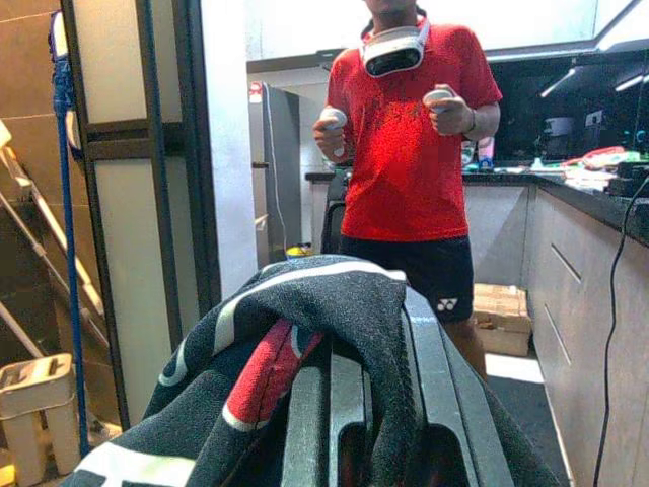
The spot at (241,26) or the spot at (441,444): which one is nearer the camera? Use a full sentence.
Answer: Between the spot at (241,26) and the spot at (441,444), the lens is nearest to the spot at (441,444).
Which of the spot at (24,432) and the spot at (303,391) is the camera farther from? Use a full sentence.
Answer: Checking the spot at (24,432) against the spot at (303,391), the farther from the camera turns out to be the spot at (24,432).
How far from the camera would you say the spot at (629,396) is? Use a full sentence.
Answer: By my estimate, the spot at (629,396) is 74.1 cm from the camera.
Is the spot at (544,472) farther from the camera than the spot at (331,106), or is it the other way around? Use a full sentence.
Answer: Comparing the spot at (331,106) and the spot at (544,472), the more distant object is the spot at (331,106).
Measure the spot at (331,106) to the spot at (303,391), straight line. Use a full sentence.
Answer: Between the spot at (331,106) and the spot at (303,391), the distance is 116.4 cm.
